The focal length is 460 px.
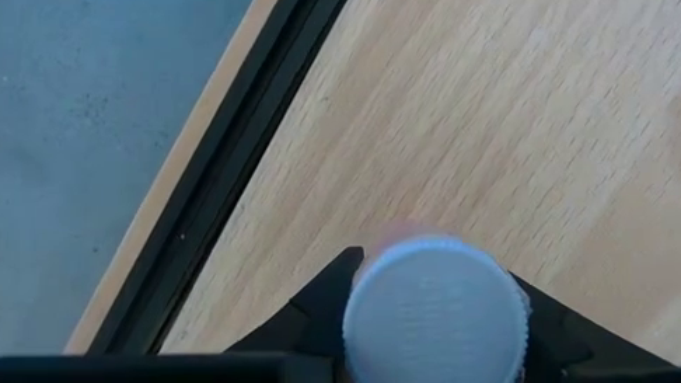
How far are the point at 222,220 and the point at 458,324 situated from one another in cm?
10.4

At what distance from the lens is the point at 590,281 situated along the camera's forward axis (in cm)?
12.7

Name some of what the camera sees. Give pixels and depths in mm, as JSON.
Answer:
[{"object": "bottle", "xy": [435, 333], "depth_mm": 62}]

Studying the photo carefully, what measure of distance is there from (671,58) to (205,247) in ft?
0.491

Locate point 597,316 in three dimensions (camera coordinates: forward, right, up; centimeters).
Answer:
(12.7, 7.6, -3.7)

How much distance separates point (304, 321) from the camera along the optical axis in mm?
69

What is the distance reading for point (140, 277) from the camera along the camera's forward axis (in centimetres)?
17.7

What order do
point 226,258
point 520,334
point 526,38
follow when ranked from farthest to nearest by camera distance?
point 226,258 → point 526,38 → point 520,334

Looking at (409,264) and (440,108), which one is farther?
(440,108)

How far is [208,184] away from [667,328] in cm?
15.2

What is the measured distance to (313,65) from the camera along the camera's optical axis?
0.136m

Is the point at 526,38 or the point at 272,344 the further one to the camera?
the point at 526,38

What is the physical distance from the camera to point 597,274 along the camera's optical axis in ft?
0.413

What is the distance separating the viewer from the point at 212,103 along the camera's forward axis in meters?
0.175

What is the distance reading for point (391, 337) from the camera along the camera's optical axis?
0.207 ft

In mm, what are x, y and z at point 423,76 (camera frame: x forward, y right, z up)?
(130, 24, 33)

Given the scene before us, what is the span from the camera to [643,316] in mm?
125

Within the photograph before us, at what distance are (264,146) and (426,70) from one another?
0.055m
